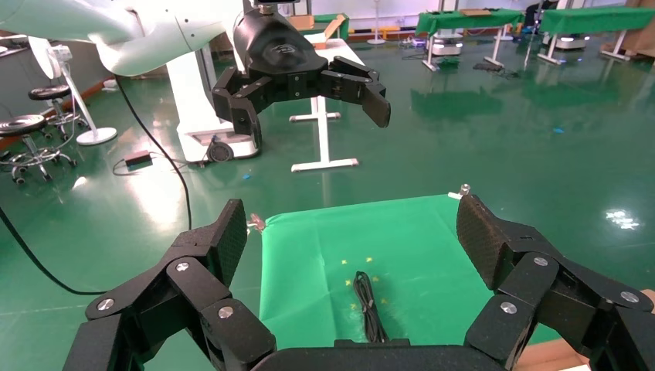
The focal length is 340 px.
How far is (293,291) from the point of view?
2.449ft

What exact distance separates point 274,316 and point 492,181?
6.450ft

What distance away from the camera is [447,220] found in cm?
92.9

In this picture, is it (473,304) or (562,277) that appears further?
(473,304)

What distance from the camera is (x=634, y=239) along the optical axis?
1.726m

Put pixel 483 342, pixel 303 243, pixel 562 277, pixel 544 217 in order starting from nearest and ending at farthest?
1. pixel 483 342
2. pixel 562 277
3. pixel 303 243
4. pixel 544 217

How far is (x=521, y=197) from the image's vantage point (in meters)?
2.075

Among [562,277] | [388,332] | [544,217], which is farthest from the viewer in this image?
[544,217]

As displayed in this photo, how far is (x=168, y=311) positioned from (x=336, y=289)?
68.3cm

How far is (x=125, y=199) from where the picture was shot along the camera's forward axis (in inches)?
87.31

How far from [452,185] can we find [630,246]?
944 mm

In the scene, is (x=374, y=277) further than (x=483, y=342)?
Yes

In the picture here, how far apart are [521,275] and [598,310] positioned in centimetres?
2.0

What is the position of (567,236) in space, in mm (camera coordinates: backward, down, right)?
(-1777, 249, 1265)

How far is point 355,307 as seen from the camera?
0.708m

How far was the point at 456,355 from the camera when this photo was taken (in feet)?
0.219

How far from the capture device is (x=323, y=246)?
0.865m

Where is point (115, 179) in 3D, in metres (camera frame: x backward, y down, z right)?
(-2.433, -0.070, -1.558)

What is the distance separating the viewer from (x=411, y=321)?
671 mm

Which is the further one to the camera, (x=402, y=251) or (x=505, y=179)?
(x=505, y=179)

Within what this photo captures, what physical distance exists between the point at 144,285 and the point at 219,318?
0.029 metres

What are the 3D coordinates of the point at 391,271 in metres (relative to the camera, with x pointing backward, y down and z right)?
(-0.785, 0.192, 0.143)

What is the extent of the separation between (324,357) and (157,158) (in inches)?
116.11
